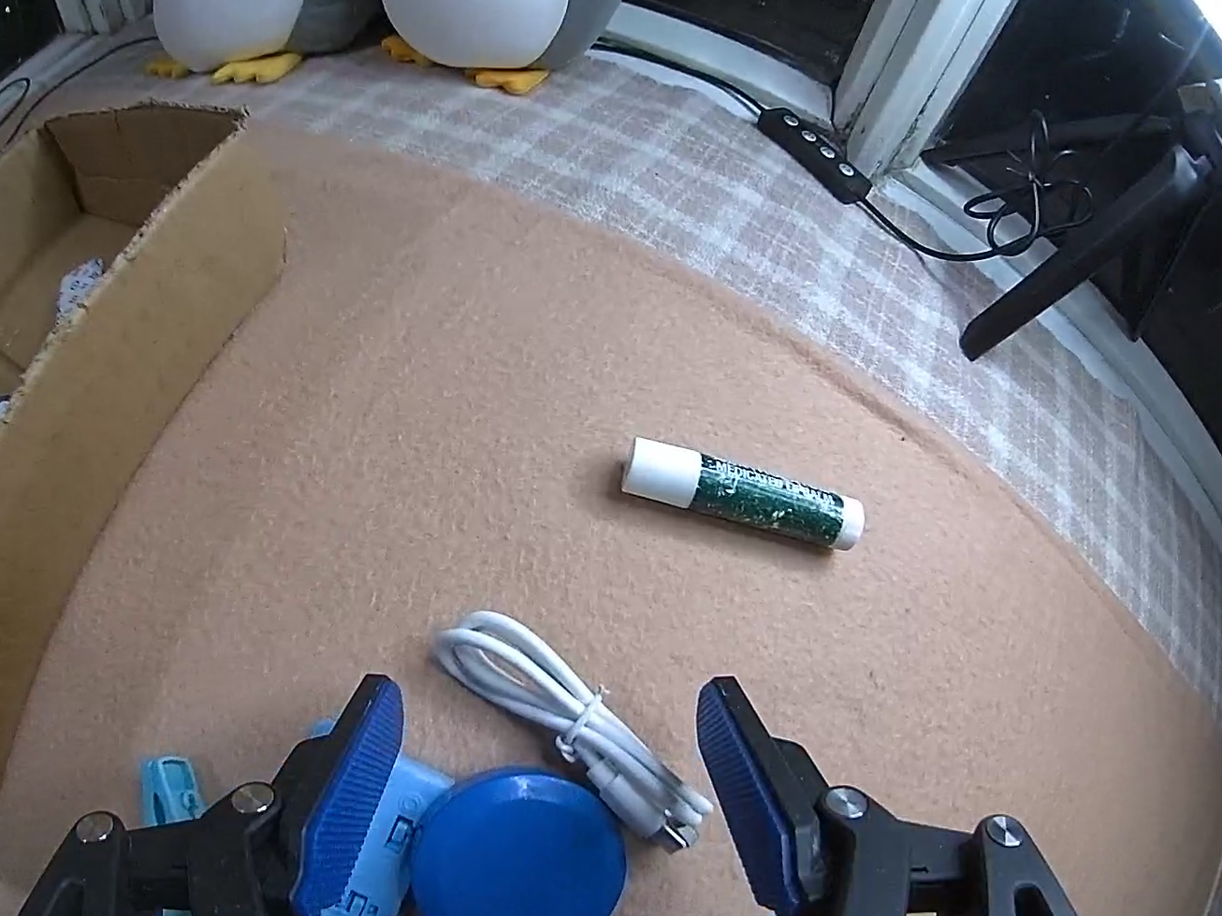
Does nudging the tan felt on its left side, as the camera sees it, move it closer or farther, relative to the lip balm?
closer

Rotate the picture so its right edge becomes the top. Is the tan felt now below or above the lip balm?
below

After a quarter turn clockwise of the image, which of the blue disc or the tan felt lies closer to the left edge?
the blue disc

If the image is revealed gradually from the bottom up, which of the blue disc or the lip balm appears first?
the blue disc

